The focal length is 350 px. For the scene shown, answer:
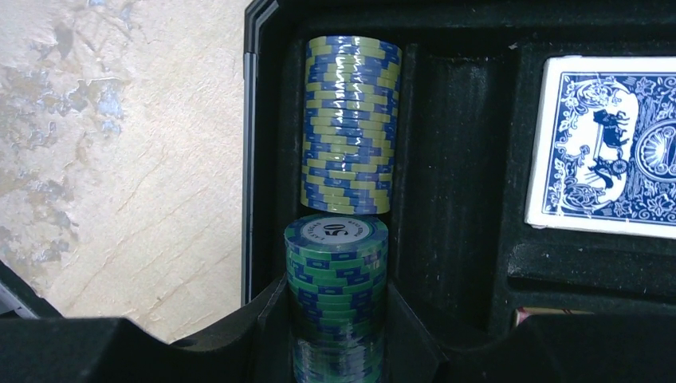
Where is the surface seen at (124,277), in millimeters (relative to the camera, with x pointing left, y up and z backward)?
(144, -53, -224)

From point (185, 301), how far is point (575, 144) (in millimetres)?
223

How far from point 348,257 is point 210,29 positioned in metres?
0.153

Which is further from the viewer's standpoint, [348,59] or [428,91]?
[428,91]

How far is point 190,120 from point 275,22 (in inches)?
3.74

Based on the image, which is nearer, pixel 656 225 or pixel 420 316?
pixel 420 316

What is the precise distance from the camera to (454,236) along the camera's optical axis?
0.155m

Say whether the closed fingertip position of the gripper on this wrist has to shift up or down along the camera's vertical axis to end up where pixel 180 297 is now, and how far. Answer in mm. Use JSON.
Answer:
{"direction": "down", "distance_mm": 28}

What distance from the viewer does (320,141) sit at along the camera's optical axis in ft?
0.443

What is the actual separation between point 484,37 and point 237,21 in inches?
5.06

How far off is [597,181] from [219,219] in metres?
0.185

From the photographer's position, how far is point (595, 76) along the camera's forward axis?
126 millimetres

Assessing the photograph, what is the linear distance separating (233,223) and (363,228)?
98mm

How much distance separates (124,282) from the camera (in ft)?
0.738

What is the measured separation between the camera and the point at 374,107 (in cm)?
13.2

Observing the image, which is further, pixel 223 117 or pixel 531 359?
pixel 223 117

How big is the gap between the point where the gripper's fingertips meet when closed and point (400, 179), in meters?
0.050

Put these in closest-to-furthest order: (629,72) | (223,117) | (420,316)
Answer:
(420,316)
(629,72)
(223,117)

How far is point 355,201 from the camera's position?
136mm

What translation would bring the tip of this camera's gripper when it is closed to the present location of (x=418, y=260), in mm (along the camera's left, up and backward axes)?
(-37, 6, -13)

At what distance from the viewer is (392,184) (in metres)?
0.147

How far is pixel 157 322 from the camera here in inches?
8.76

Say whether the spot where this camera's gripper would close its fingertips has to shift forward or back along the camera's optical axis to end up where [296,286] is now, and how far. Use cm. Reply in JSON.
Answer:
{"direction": "back", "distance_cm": 2.4}

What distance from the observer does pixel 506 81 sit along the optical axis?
0.138m

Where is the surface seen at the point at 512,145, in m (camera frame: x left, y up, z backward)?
(-0.067, 0.020, -0.137)

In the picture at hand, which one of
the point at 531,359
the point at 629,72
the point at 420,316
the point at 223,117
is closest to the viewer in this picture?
the point at 531,359

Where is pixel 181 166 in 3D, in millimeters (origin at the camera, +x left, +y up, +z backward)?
(96, 17, -204)
